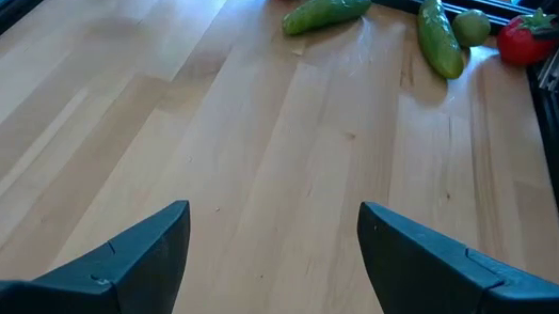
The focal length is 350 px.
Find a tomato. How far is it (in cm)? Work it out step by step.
Pixel: (525, 50)
Edges: (520, 16), (535, 62)
Size in the image = √((535 − 520)² + (62 − 16)²) = 48 px
Actual size ≈ 7.0 cm
Distance from the camera = focal length × actual size ÷ size in the image = 350 × 7.0 ÷ 48 = 51.0 cm
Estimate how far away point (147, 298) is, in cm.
7.7
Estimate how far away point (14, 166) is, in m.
0.351
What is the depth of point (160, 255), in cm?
8.3
